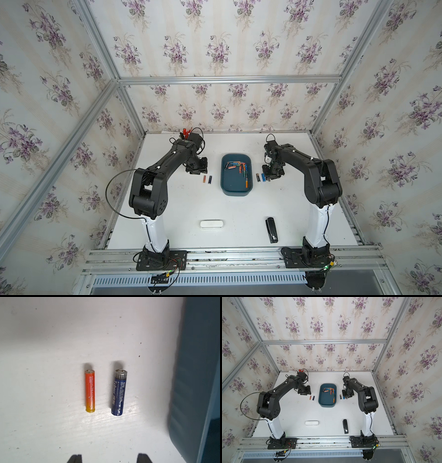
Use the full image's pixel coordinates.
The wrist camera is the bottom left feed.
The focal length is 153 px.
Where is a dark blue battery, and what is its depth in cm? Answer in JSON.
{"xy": [119, 393], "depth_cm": 16.3}
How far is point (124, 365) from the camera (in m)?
0.17
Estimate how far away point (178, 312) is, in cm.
16.7
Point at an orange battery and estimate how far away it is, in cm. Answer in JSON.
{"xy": [90, 391], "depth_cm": 15.8}
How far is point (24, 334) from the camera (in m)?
0.14
